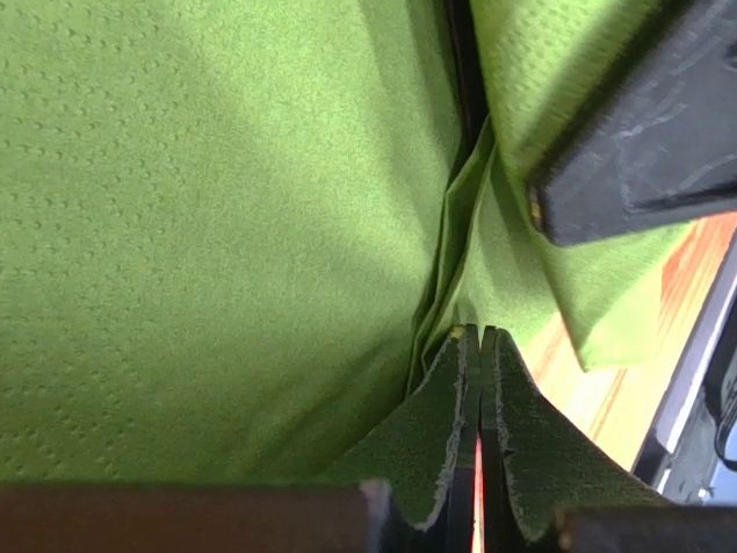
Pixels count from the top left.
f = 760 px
Question: i need the depth for the spot at column 687, row 421
In centimeters, please. Tell me briefly.
Answer: Approximately 35.1 cm.

Question: Estimate depth: the spot at column 392, row 424. In centimeters, please. Tell me briefly.
Answer: 9.7 cm or so.

Question: What's the range from the camera to the spot at column 455, row 385? In centimeters, please. Tell me briefly.
Answer: Around 10.9 cm.

Question: Distance of the spot at column 166, row 21 from the lens? In centimeters, please. Tell me briefly.
Answer: Estimated at 8.5 cm.

Question: For this image, determine the depth of the spot at column 254, row 35. In centimeters, please. Tell me briefly.
Answer: Around 9.4 cm.

Question: Can you tell how far the spot at column 665, row 101 is from the camera? In centimeters, please. Tell me briefly.
Answer: Close to 10.1 cm.

